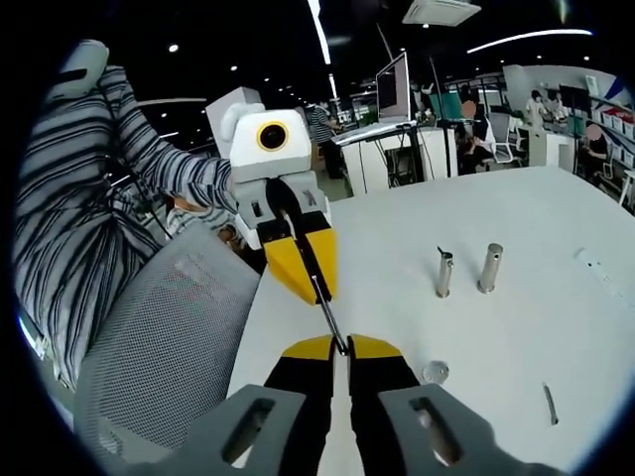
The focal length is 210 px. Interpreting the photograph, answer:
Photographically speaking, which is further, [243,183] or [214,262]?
[214,262]

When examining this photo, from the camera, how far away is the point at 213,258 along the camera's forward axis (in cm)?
31.6

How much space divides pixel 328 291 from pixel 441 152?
2.082 metres

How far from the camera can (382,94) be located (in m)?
0.689

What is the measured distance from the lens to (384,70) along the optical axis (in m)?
0.592

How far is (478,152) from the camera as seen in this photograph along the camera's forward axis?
1.708 metres

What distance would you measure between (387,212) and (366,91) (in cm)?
478.0

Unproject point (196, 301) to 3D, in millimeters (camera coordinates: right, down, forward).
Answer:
(-194, 87, 251)

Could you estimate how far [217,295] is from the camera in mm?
287

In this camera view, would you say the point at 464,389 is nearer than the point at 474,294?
Yes

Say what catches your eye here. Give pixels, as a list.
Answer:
- held cotter pin (329, 314)

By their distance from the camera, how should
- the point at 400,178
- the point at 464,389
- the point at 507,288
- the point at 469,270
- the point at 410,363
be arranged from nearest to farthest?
the point at 464,389
the point at 410,363
the point at 507,288
the point at 469,270
the point at 400,178

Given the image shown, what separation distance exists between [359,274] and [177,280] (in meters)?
0.276

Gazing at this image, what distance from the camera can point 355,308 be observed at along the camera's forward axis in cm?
25.8

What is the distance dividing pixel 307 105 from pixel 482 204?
498.3cm

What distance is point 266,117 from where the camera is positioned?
0.471 ft

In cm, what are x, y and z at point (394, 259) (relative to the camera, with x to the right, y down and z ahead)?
(10.0, 2.6, 31.9)

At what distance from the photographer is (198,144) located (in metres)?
3.802
